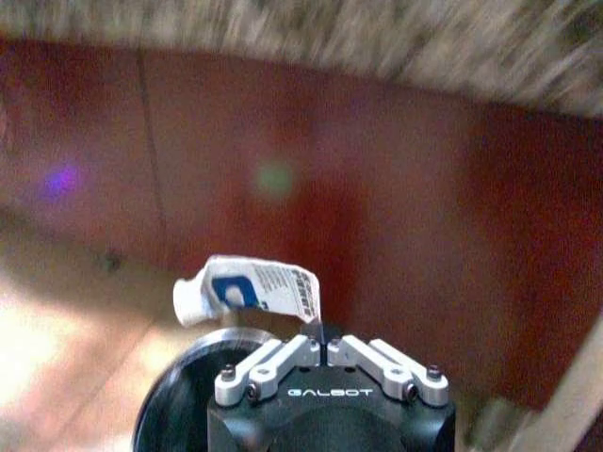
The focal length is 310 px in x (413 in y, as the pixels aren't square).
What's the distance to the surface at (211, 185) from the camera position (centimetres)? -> 58.6 cm
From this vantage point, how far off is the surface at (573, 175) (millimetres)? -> 390 mm
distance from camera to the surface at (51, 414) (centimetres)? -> 68.8 cm
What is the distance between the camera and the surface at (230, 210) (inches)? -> 23.4 in
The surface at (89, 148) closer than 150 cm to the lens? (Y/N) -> Y
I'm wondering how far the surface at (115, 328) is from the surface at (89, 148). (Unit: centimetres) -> 40.7 cm
